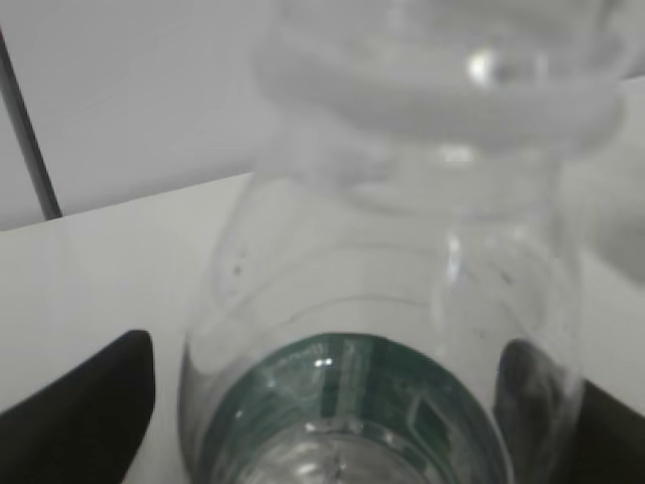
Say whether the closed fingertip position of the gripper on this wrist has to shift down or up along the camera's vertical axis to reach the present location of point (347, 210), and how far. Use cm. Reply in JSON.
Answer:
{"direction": "up", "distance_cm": 4.1}

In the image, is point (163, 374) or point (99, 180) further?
point (99, 180)

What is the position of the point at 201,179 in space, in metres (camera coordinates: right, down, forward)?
(-0.078, -0.029, 0.317)

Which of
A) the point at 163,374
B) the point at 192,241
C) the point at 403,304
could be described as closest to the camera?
the point at 163,374

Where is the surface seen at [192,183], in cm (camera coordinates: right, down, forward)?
(-8.2, -2.7, 31.5)

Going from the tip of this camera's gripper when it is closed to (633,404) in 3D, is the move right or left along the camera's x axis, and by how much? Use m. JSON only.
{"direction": "right", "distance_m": 0.119}

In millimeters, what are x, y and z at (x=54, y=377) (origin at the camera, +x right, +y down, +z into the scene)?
(-103, 59, 192)

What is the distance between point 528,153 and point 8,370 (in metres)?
0.33

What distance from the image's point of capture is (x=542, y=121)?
1.331 ft

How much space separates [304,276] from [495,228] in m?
0.12

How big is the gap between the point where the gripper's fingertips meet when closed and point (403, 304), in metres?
0.11

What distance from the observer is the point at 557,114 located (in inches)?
16.49

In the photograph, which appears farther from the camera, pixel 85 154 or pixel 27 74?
pixel 85 154

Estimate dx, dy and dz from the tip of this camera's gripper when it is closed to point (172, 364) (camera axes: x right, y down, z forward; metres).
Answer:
(-0.062, 0.024, 0.079)

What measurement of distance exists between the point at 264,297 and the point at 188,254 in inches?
2.02

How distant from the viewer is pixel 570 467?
3.55 inches

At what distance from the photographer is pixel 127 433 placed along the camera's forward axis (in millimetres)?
104

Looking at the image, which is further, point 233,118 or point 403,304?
point 233,118

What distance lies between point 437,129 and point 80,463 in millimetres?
345

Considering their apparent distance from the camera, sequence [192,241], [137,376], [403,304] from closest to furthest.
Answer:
[137,376]
[403,304]
[192,241]

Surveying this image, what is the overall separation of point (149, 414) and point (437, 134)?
31.2 centimetres

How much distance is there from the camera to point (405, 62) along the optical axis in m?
0.35

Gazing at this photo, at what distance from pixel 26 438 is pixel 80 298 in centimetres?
16.5

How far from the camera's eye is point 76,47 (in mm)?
239

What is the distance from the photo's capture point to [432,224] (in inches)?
11.04

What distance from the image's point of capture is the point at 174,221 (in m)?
0.28

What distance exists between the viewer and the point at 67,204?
0.28 metres
